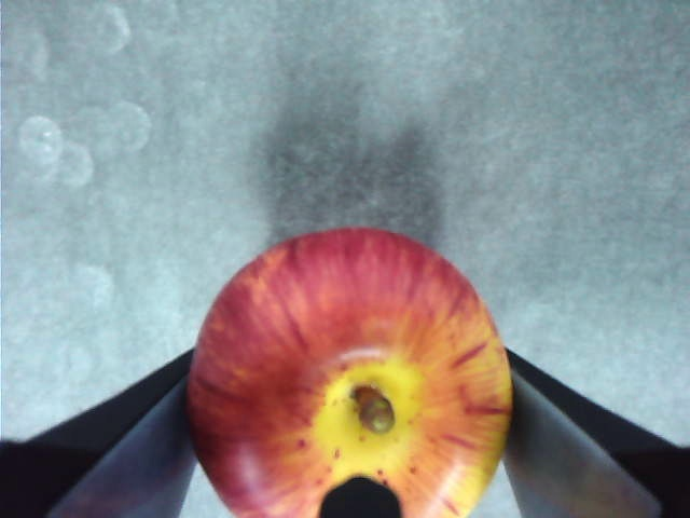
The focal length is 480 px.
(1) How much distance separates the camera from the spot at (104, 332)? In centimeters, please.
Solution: From the lens, the spot at (104, 332) is about 17.0 centimeters away.
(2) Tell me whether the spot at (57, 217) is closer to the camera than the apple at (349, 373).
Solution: No.
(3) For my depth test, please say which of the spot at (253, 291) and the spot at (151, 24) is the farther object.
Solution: As for the spot at (253, 291) and the spot at (151, 24), the farther away is the spot at (151, 24).
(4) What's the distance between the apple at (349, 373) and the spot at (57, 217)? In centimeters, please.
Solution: The real-world distance between the apple at (349, 373) and the spot at (57, 217) is approximately 13.0 centimeters.
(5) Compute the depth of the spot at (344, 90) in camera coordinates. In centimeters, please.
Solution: In camera coordinates, the spot at (344, 90) has a depth of 14.6 centimeters.
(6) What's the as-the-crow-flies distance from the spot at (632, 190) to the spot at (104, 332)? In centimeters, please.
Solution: A straight line from the spot at (632, 190) to the spot at (104, 332) would be 17.6 centimeters long.
